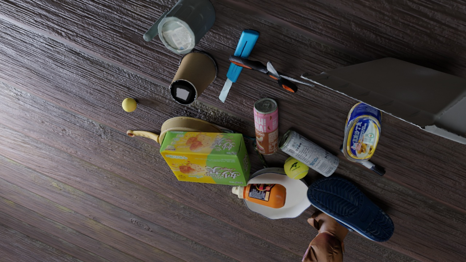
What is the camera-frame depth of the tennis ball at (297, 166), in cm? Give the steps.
Opposite edges: (284, 161), (306, 174)
Physical size parallel to the image plane ~ 6.7 cm
Size in the image = sqrt((306 - 284)**2 + (174 - 161)**2) = 26 px
Focal length ~ 330 px
Depth = focal length * physical size / size in the image = 330 * 6.7 / 26 = 85.0 cm
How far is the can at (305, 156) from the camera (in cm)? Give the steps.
Opposite edges: (281, 137), (335, 170)
Physical size parallel to the image plane ~ 16.0 cm
Size in the image = sqrt((335 - 281)**2 + (170 - 137)**2) = 63 px
Depth = focal length * physical size / size in the image = 330 * 16.0 / 63 = 83.8 cm
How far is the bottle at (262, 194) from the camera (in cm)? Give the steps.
Opposite edges: (231, 192), (286, 192)
Physical size parallel to the image plane ~ 15.0 cm
Size in the image = 286 - 231 = 55 px
Depth = focal length * physical size / size in the image = 330 * 15.0 / 55 = 90.0 cm
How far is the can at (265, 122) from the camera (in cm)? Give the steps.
Opposite edges: (265, 97), (268, 154)
Physical size parallel to the image plane ~ 14.1 cm
Size in the image = sqrt((268 - 265)**2 + (154 - 97)**2) = 57 px
Depth = focal length * physical size / size in the image = 330 * 14.1 / 57 = 81.6 cm
